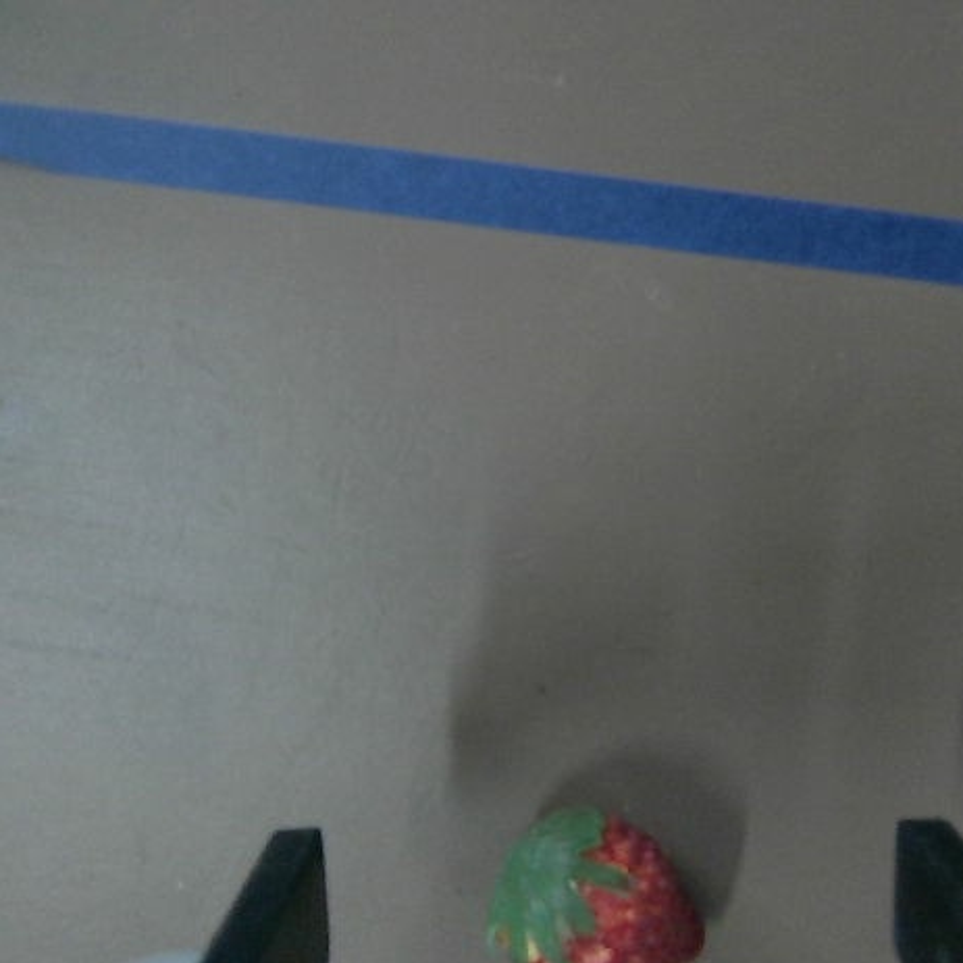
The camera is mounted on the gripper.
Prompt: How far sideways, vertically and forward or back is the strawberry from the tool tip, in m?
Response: 0.002 left, then 0.004 down, then 0.013 back

